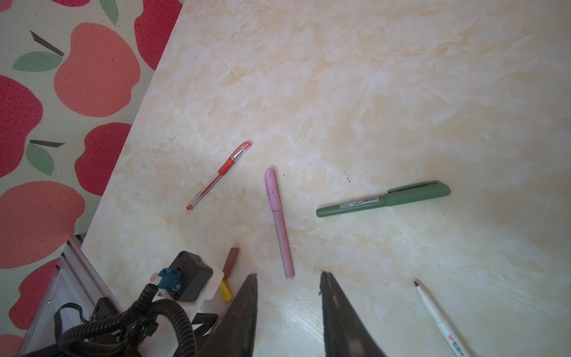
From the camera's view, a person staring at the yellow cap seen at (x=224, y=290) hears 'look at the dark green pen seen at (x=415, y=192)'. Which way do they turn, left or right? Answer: right
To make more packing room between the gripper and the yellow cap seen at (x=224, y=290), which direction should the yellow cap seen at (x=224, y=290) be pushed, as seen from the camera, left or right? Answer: left
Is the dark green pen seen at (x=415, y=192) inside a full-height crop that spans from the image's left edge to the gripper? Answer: no
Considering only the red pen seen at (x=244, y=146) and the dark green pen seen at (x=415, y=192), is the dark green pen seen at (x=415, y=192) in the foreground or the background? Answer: the foreground
